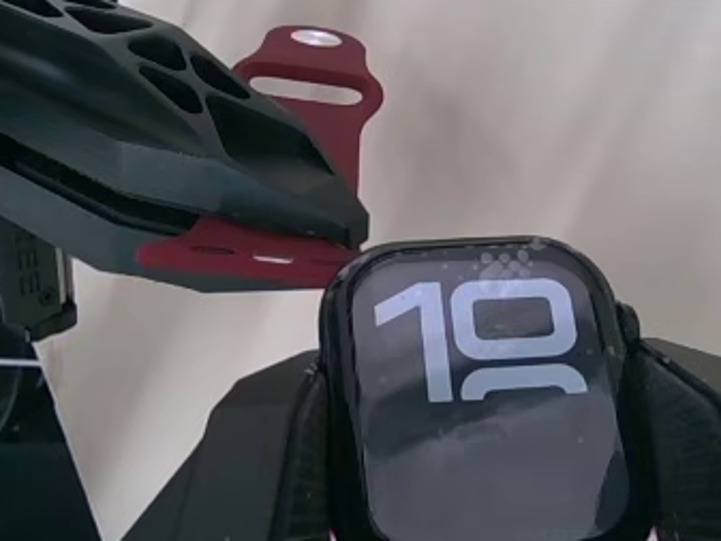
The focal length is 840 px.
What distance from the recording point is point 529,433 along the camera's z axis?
0.091m

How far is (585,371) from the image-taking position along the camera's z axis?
0.309 ft

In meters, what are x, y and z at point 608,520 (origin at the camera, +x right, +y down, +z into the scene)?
(0.026, 0.026, 0.087)

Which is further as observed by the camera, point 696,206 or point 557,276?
point 696,206

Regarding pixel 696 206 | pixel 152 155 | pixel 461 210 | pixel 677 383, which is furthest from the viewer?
pixel 461 210

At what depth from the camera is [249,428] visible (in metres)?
0.080

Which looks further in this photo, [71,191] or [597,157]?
[597,157]

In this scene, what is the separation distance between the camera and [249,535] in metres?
0.065

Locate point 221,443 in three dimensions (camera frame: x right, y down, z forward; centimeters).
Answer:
(-1.3, 1.6, 7.8)

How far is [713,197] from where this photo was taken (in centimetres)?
14.3

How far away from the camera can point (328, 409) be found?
0.309 ft

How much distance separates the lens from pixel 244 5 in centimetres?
28.8

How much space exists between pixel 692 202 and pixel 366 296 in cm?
7.5

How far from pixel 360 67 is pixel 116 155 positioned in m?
0.098

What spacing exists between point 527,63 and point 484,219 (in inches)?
1.37

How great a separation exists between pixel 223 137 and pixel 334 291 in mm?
34

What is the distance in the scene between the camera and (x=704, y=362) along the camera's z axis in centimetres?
8.7

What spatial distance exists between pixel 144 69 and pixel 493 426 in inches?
2.58

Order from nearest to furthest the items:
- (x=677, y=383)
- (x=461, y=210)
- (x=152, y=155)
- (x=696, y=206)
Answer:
(x=677, y=383) → (x=152, y=155) → (x=696, y=206) → (x=461, y=210)

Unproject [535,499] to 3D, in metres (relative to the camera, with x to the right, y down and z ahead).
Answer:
(0.019, 0.024, 0.088)

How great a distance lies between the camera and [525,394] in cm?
9.3

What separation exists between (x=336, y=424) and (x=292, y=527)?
2.5 centimetres

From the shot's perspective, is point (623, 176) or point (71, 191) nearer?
point (71, 191)
